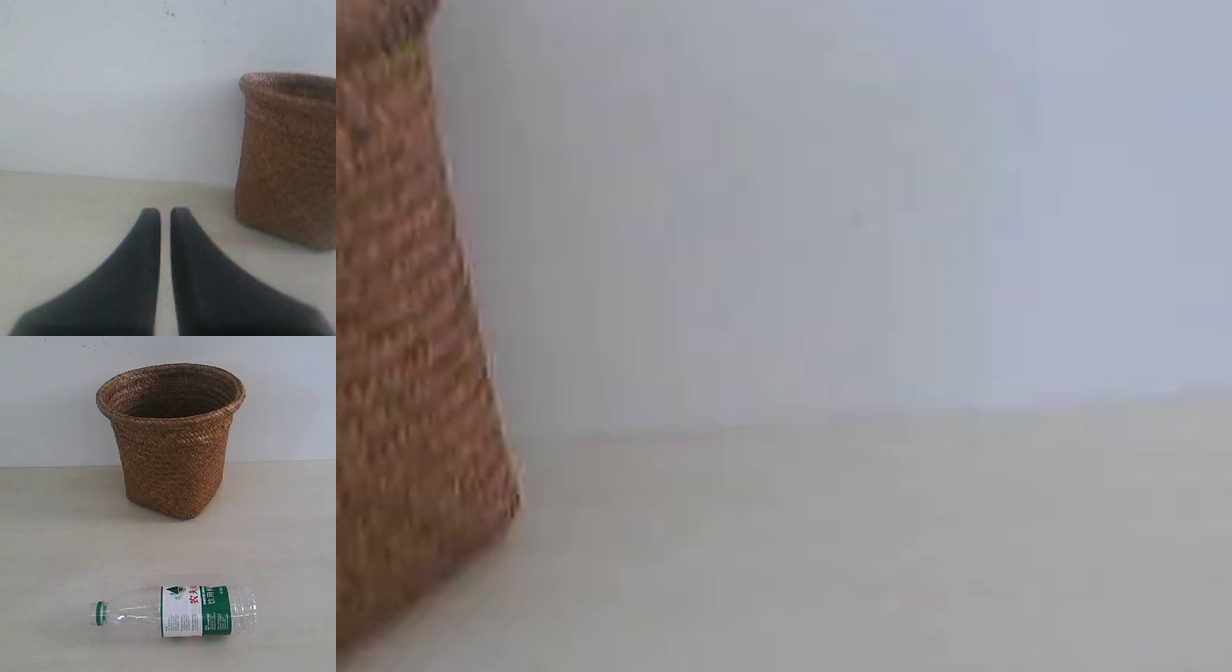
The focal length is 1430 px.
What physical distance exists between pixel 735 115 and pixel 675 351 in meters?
0.12

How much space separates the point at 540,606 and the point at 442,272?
0.15 m

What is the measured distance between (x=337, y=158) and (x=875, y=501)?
290mm

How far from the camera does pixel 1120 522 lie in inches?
23.90

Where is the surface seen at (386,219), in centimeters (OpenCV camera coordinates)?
(-13.4, -3.9, 50.2)

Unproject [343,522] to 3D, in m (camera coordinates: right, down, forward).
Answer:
(-0.156, 0.067, 0.524)

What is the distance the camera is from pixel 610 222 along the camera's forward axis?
64.0cm

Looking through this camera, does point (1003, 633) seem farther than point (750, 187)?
No

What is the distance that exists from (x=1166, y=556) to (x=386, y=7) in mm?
356

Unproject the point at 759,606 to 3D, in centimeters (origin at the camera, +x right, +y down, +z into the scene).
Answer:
(-1.0, 10.9, 57.7)

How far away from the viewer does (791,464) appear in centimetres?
70.0

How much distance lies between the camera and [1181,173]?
61.0 centimetres

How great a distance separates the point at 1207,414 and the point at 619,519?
0.29m

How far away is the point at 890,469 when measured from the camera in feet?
2.23

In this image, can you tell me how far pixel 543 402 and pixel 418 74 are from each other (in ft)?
0.72

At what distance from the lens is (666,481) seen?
69.9cm

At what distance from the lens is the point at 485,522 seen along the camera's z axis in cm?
59.4

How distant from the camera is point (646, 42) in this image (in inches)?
23.64

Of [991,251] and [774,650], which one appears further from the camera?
[991,251]

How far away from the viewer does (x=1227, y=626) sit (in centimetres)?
52.1
